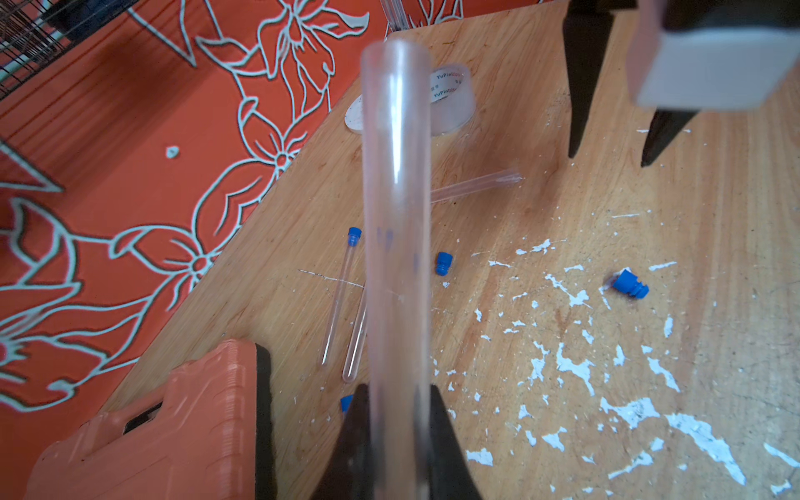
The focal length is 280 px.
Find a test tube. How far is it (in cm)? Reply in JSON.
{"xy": [354, 233], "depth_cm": 36.0}
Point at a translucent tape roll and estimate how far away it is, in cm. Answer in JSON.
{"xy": [446, 105], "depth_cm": 38.1}
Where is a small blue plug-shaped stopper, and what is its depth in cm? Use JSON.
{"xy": [629, 285], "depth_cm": 21.7}
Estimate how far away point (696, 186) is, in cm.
24.4
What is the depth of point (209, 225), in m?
0.49
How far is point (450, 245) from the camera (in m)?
0.31
